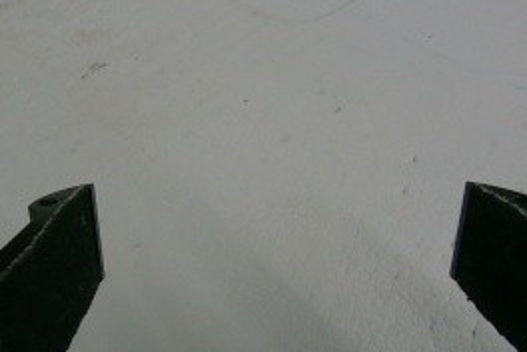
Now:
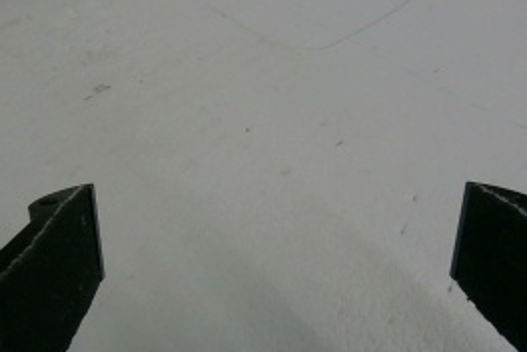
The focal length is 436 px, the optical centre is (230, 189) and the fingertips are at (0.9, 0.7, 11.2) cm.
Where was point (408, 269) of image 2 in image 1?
[410, 227]
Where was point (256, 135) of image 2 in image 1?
[254, 105]
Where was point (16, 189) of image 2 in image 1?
[16, 168]
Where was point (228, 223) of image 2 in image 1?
[230, 190]
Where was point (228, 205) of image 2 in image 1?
[229, 173]
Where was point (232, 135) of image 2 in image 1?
[230, 105]
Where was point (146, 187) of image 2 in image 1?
[147, 159]
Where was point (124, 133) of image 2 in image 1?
[122, 108]
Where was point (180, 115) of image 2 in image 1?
[177, 88]
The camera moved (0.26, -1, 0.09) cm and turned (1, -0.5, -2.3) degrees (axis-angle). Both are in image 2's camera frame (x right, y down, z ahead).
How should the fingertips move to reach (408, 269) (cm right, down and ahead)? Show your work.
In image 1: (410, 227)
Lens distortion: small
With the camera's turn undone = (410, 227) rotated by (-1, 0.5, 2.3) degrees = (413, 242)
Parallax in y = 242 - 269 = -27 px
Pixels from centre = 242 - 189 = 53 px
Depth = (focal length * move down - pixels from centre * move ahead) / parallax = (436 * (-1) - 53 * 0.09) / (-27) = (-436 - 4.77) / (-27) = -440.77 / (-27) = 16.3 cm
Right of the camera = (x - centre x) * depth / focal length = (408 - 230) * 16.3 / 436 = 6.7 cm
Down from the camera = (y - centre y) * depth / focal length = (269 - 189) * 16.3 / 436 = 3.0 cm
From the fingertips = (right, down, depth) - fingertips = (6.7, 3.0, 16.3) - (0.9, 0.7, 11.2) = (5.8, 2.3, 5.1) cm
Between the fingers? no
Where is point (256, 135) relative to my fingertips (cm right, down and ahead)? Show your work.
In image 1: (254, 105)
Lens distortion: small
With the camera's turn undone = (254, 105) rotated by (-1, 0.5, 2.3) degrees = (261, 114)
Parallax in y = 114 - 135 = -21 px
Pixels from centre = 114 - 189 = -75 px
Depth = (focal length * move down - pixels from centre * move ahead) / parallax = (436 * (-1) - (-75) * 0.09) / (-21) = (-436 - (-6.75)) / (-21) = -429.25 / (-21) = 20.4 cm
Right of the camera = (x - centre x) * depth / focal length = (256 - 230) * 20.4 / 436 = 1.2 cm
Down from the camera = (y - centre y) * depth / focal length = (135 - 189) * 20.4 / 436 = -2.5 cm
From the fingertips = (right, down, depth) - fingertips = (1.2, -2.5, 20.4) - (0.9, 0.7, 11.2) = (0.3, -3.2, 9.2) cm
Between the fingers? no
